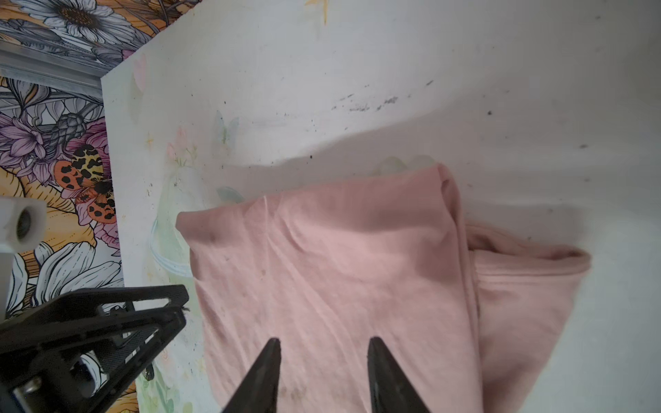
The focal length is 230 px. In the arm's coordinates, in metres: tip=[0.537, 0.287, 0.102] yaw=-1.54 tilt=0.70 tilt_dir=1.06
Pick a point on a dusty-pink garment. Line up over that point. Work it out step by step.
Dusty-pink garment: pixel (327, 265)
Spot straight below the gripper: (373, 300)
Offset right in the picture ≈ -0.030 m
Offset up in the picture ≈ 0.015 m
Picture right, in the arm's axes = (cos(yaw), sin(yaw)) = (cos(-1.54), sin(-1.54)) = (0.031, -1.000)
Picture up, in the arm's axes = (-sin(yaw), cos(yaw)) = (1.000, 0.031)
Move = offset right × picture right + offset up × picture up = -0.030 × (0.031, -1.000) + 0.015 × (1.000, 0.031) = (0.014, 0.030) m
Goal = tip + move = (0.537, 0.287) + (0.014, 0.030) = (0.551, 0.317) m
Length of the move = √(0.014² + 0.030²) = 0.033 m
Lined up before moving (within 0.02 m)? 0.033 ≥ 0.02, so no
